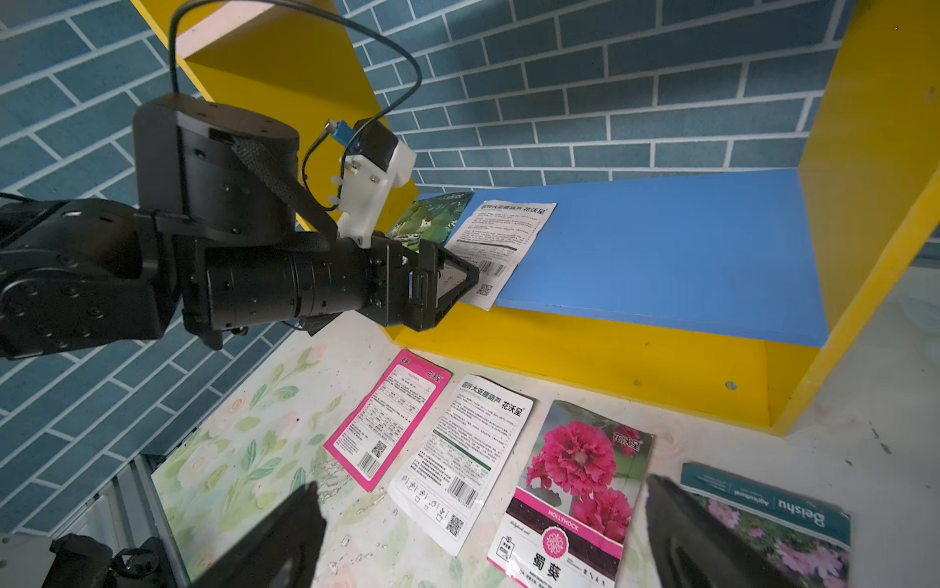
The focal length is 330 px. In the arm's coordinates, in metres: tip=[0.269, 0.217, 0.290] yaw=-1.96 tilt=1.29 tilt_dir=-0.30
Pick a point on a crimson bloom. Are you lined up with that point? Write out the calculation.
Crimson bloom: at (605, 511)
Where the gripper would land if it went straight down: below the image
Error right in the image ≈ 0.042 m
Error up in the image ≈ 0.071 m
Image right, in the arm's axes = (cos(yaw), sin(yaw)) = (cos(-1.96), sin(-1.96)) = (-0.379, -0.925)
Image up, in the arm's axes = (-sin(yaw), cos(yaw)) = (0.925, -0.379)
Move = error right · image right + error up · image up = 0.042 · (-0.379, -0.925) + 0.071 · (0.925, -0.379) = (0.050, -0.066) m
Goal = tip + move = (0.269, 0.217) + (0.050, -0.066) = (0.319, 0.151) m
Distance to move = √(0.050² + (-0.066)²) = 0.083 m
Lined up (within 0.02 m)? 0.083 ≥ 0.02, so no
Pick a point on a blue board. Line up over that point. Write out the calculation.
Blue board: at (690, 254)
Where the gripper would land if it went straight down: below the image
Error right in the image ≈ 0.164 m
Error up in the image ≈ 0.219 m
Image right, in the arm's axes = (cos(yaw), sin(yaw)) = (cos(-1.96), sin(-1.96)) = (-0.379, -0.925)
Image up, in the arm's axes = (-sin(yaw), cos(yaw)) = (0.925, -0.379)
Move = error right · image right + error up · image up = 0.164 · (-0.379, -0.925) + 0.219 · (0.925, -0.379) = (0.140, -0.235) m
Goal = tip + move = (0.269, 0.217) + (0.140, -0.235) = (0.409, -0.018) m
Distance to move = √(0.140² + (-0.235)²) = 0.274 m
Lined up before moving (within 0.02 m)? 0.274 ≥ 0.02, so no
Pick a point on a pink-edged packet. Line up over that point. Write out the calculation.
Pink-edged packet: at (373, 433)
Where the gripper would land if it went straight down: below the image
Error right in the image ≈ -0.240 m
Error up in the image ≈ 0.184 m
Image right, in the arm's axes = (cos(yaw), sin(yaw)) = (cos(-1.96), sin(-1.96)) = (-0.379, -0.925)
Image up, in the arm's axes = (-sin(yaw), cos(yaw)) = (0.925, -0.379)
Move = error right · image right + error up · image up = -0.240 · (-0.379, -0.925) + 0.184 · (0.925, -0.379) = (0.261, 0.152) m
Goal = tip + move = (0.269, 0.217) + (0.261, 0.152) = (0.530, 0.369) m
Distance to move = √(0.261² + 0.152²) = 0.302 m
Lined up before moving (within 0.02 m)? 0.302 ≥ 0.02, so no
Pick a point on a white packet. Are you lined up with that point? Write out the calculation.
White packet: at (442, 484)
Where the gripper would land if it went straight down: below the image
Error right in the image ≈ -0.131 m
Error up in the image ≈ 0.111 m
Image right, in the arm's axes = (cos(yaw), sin(yaw)) = (cos(-1.96), sin(-1.96)) = (-0.379, -0.925)
Image up, in the arm's axes = (-sin(yaw), cos(yaw)) = (0.925, -0.379)
Move = error right · image right + error up · image up = -0.131 · (-0.379, -0.925) + 0.111 · (0.925, -0.379) = (0.152, 0.079) m
Goal = tip + move = (0.269, 0.217) + (0.152, 0.079) = (0.421, 0.296) m
Distance to move = √(0.152² + 0.079²) = 0.171 m
Lined up (within 0.02 m)? 0.171 ≥ 0.02, so no
